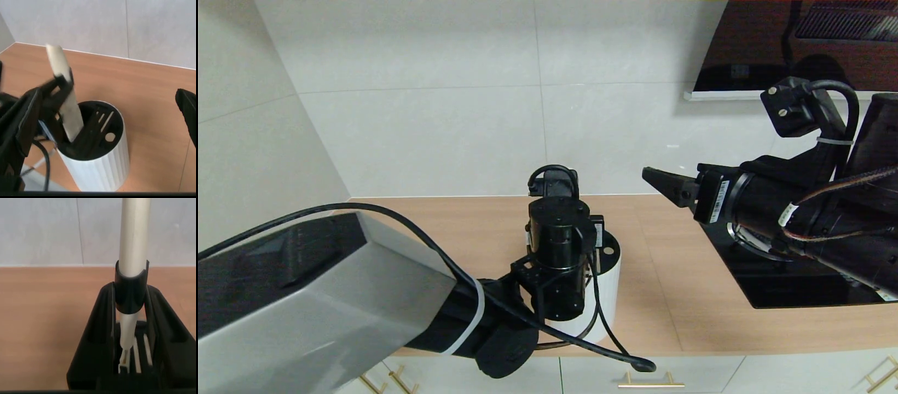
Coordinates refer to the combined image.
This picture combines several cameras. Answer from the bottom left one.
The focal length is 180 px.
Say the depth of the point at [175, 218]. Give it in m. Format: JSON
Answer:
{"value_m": 0.58}
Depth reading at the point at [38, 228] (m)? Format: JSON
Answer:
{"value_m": 0.61}
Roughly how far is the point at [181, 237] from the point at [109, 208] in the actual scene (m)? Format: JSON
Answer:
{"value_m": 0.29}
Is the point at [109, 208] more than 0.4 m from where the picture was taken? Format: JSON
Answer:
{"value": true}
